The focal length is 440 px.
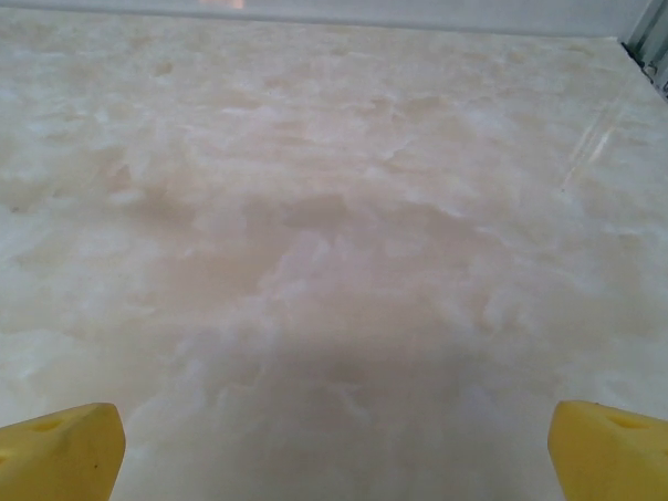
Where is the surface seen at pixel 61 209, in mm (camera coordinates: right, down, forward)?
(-142, -21, 226)

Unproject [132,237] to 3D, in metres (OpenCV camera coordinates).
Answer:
(-0.101, -0.007, 0.216)

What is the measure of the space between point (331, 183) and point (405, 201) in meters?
0.043

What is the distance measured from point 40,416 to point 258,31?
31.4 cm

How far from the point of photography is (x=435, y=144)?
275 mm

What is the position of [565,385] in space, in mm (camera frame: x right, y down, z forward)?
(97, 57, 179)

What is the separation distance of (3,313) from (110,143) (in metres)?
0.118

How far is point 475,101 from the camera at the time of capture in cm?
31.0

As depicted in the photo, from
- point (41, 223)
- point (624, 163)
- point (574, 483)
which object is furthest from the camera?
point (624, 163)

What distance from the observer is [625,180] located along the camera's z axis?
0.264m

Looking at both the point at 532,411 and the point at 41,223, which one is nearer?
the point at 532,411

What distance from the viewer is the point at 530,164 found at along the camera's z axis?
0.269m

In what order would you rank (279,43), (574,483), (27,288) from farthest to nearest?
(279,43) → (27,288) → (574,483)

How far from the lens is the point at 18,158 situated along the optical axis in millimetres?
248

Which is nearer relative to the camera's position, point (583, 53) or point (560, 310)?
point (560, 310)

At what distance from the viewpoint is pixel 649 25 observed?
39.0 centimetres

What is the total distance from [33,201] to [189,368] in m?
0.135

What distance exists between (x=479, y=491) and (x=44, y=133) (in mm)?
298

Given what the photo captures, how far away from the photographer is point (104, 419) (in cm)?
8.6

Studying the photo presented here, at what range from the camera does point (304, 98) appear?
0.981 ft

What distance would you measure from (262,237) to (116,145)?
11.6cm

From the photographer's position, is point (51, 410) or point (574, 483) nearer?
point (574, 483)

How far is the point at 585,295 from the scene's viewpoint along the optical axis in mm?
208
